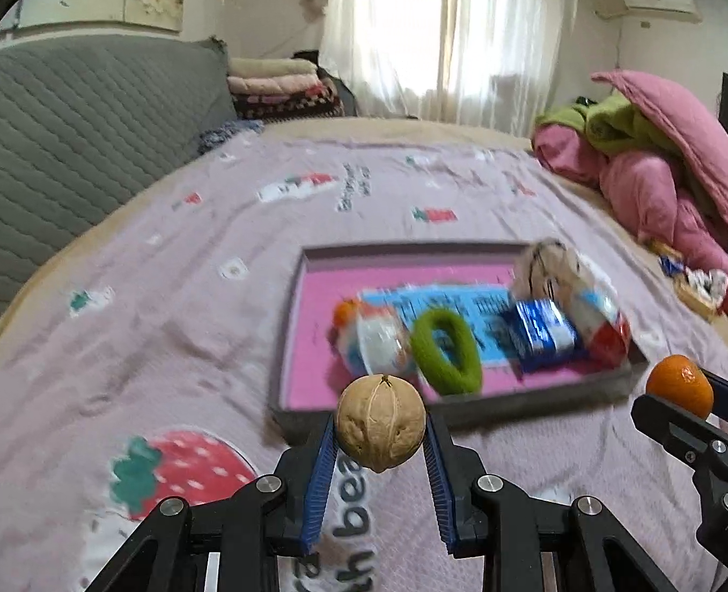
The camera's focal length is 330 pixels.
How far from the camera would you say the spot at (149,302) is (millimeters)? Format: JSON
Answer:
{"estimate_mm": 319}
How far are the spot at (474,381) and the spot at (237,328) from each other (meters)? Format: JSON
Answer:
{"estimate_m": 0.213}
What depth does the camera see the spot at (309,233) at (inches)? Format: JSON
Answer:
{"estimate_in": 17.7}
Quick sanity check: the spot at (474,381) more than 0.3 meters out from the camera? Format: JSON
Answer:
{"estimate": false}
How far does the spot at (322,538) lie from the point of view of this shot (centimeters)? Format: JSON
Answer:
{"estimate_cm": 14.9}
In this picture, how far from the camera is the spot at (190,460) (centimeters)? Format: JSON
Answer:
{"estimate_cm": 17.7}
